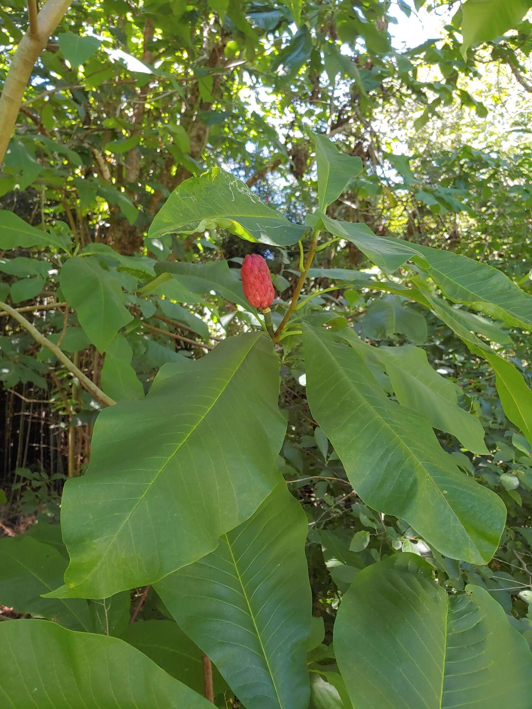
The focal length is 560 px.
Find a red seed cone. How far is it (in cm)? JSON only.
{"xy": [257, 281], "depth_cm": 80.3}
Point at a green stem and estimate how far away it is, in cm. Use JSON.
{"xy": [300, 281], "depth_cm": 79.7}
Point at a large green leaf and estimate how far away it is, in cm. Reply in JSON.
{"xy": [174, 468], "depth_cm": 57.9}
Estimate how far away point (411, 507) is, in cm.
58.8
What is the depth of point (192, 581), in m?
0.69
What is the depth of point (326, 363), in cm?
73.9
